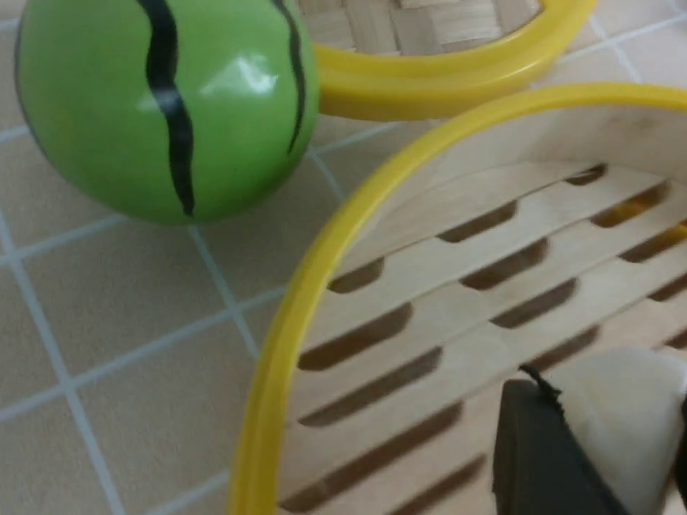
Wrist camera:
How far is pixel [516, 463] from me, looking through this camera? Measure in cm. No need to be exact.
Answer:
That's 9 centimetres.
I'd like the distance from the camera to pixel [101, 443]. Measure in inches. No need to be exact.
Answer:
7 inches from the camera.
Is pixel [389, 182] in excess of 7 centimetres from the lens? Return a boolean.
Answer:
True
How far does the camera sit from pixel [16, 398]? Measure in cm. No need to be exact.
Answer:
Roughly 18 centimetres.
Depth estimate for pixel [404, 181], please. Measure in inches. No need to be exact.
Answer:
Maybe 6 inches.
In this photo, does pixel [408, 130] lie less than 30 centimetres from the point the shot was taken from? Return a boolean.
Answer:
True
